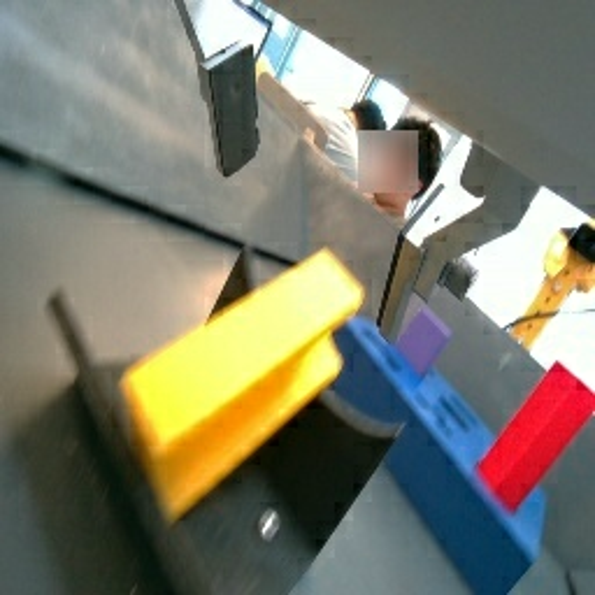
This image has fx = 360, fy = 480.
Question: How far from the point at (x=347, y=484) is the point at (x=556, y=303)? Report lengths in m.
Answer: 0.560 m

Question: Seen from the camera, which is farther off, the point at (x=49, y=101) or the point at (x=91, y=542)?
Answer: the point at (x=49, y=101)

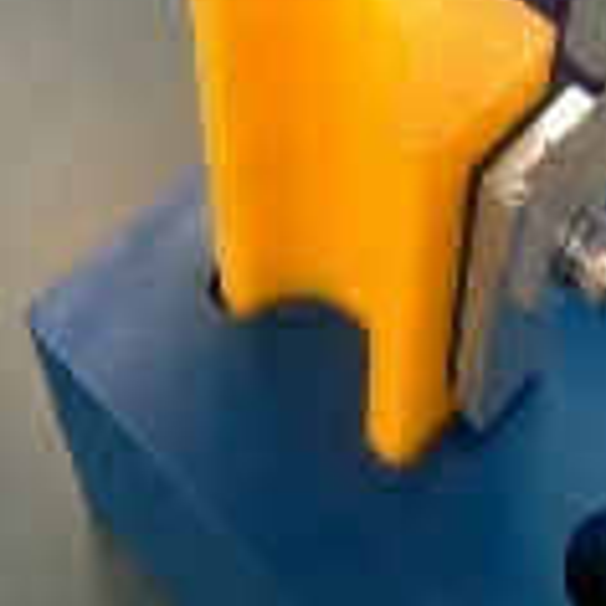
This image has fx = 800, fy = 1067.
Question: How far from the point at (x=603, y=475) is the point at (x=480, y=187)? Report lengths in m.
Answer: 0.048 m

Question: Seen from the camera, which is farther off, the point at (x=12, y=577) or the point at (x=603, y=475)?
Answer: the point at (x=12, y=577)

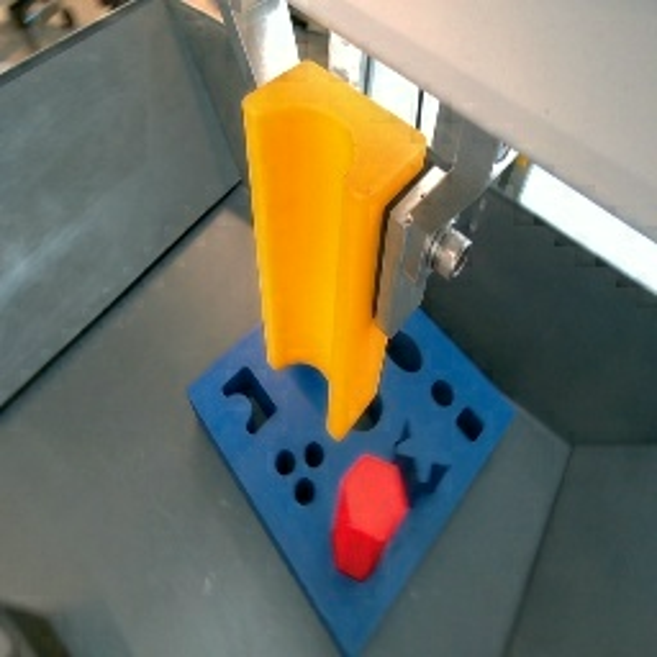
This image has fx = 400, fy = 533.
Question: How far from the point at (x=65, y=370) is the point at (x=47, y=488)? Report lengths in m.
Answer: 0.102 m

